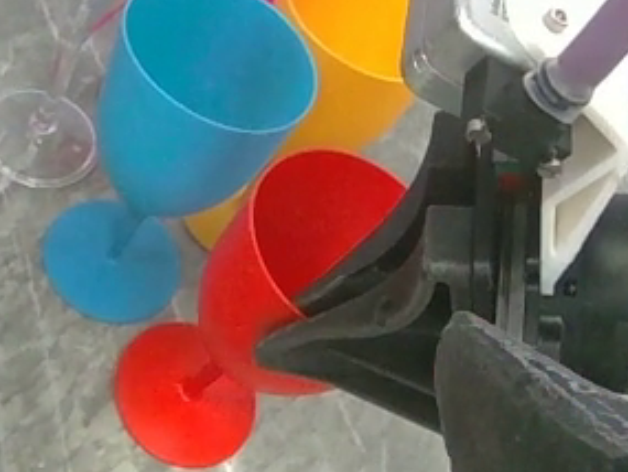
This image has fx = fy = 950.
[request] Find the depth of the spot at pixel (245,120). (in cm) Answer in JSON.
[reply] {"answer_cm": 42.8}
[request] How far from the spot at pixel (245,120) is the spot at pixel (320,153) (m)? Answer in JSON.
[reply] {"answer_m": 0.072}
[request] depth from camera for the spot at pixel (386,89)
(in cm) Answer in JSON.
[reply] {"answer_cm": 41.3}
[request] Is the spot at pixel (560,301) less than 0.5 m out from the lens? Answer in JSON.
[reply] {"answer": true}
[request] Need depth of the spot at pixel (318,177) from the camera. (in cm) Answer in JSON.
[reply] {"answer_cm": 37.4}
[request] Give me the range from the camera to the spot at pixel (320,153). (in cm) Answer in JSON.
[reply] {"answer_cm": 36.7}
